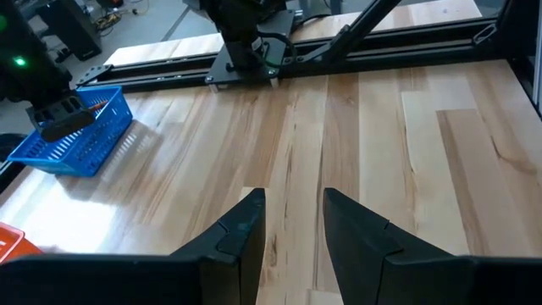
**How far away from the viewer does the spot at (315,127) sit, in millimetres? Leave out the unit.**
357

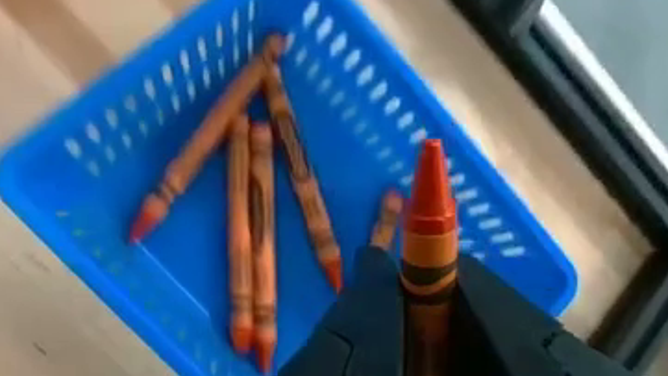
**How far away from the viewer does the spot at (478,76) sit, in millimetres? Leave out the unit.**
268

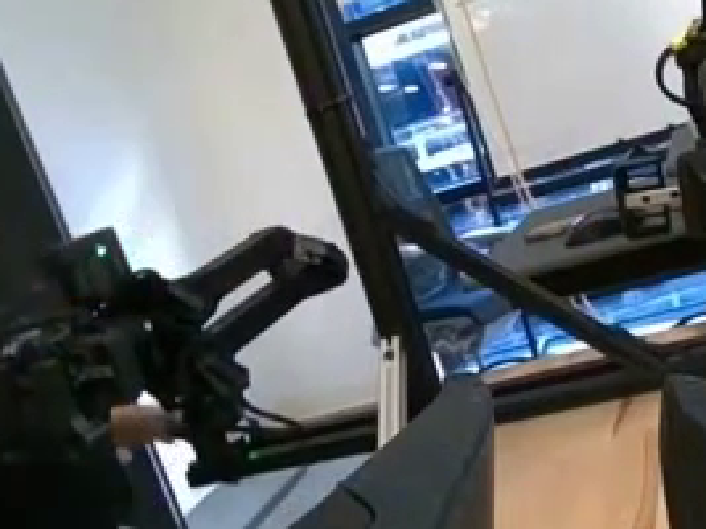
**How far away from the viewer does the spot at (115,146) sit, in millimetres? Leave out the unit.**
3166

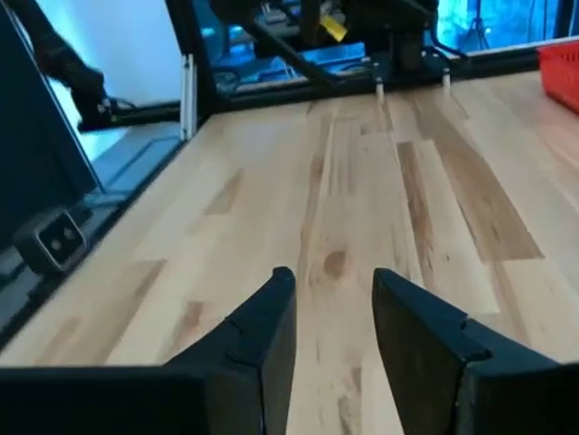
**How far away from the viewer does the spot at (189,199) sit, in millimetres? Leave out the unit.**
457

